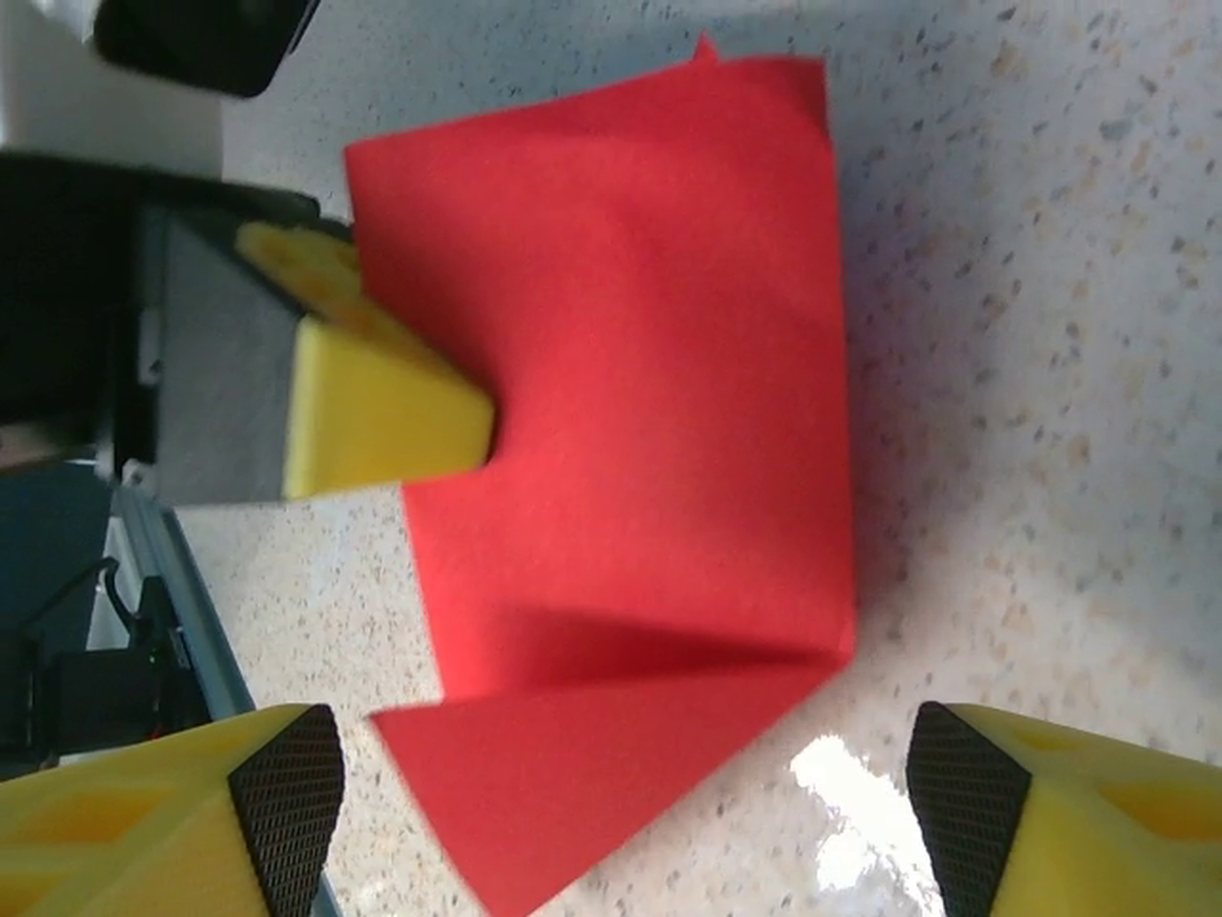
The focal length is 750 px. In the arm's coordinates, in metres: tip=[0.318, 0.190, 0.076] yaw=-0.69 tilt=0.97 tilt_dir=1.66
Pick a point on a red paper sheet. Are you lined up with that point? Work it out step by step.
Red paper sheet: at (621, 249)
Going straight down, the gripper lands at: (888, 689)
Error right in the image ≈ -0.018 m
Error up in the image ≈ 0.078 m
Image right, in the arm's axes = (cos(yaw), sin(yaw)) = (cos(-0.69), sin(-0.69)) = (0.771, -0.637)
Image up, in the arm's axes = (-sin(yaw), cos(yaw)) = (0.637, 0.771)
Move = error right · image right + error up · image up = -0.018 · (0.771, -0.637) + 0.078 · (0.637, 0.771) = (0.036, 0.072) m
Goal = tip + move = (0.318, 0.190) + (0.036, 0.072) = (0.354, 0.262) m
Length of the move = √(0.036² + 0.072²) = 0.080 m
Lined up (within 0.02 m)? 0.080 ≥ 0.02, so no
